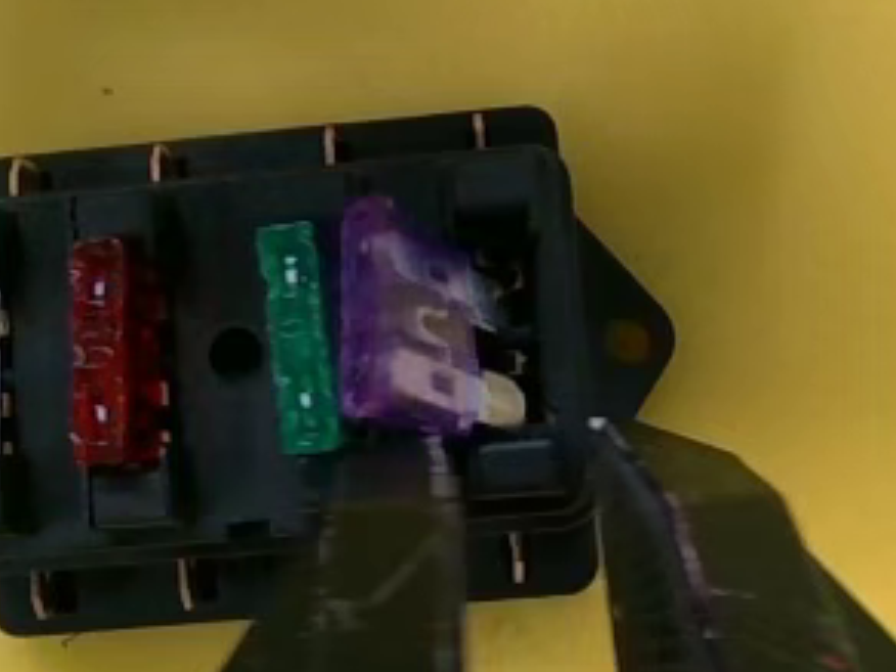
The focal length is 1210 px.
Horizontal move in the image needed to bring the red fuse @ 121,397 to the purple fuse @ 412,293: right.
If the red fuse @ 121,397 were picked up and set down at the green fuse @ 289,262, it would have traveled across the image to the right.
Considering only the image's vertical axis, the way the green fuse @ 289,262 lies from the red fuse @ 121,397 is up.
